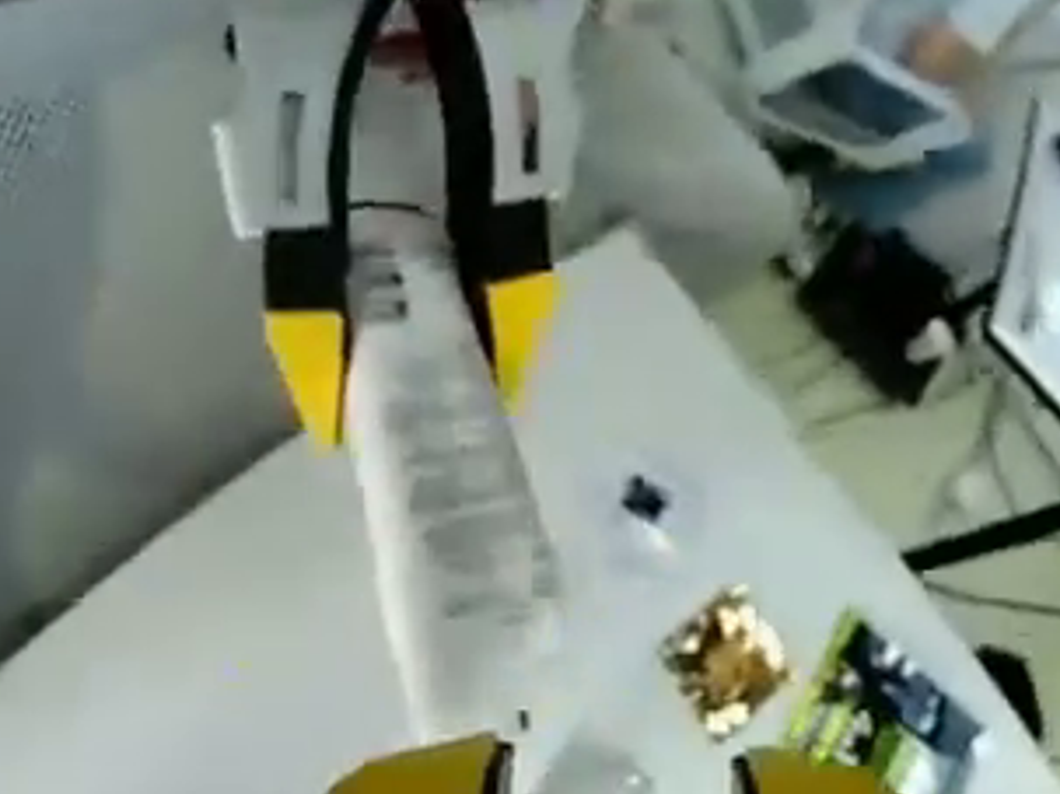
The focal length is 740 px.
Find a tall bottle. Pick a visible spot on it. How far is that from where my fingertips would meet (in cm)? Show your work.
Where the fingertips would meet: at (694, 714), depth ~ 12.8 cm
Tall bottle: at (460, 547), depth ~ 17.7 cm
Ahead = object depth - fingertip depth = 17.7 - 12.8 = 4.9 cm
Right of the fingertips ~ -5.4 cm
Down from the fingertips ~ -2.2 cm
Straight-line distance = sqrt(ahead**2 + right**2 + down**2) = sqrt(4.9**2 + (-5.4)**2 + (-2.2)**2) = 7.6 cm
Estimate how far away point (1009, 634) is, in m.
1.59
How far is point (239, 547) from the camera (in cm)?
28.0
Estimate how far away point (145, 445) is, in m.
0.28
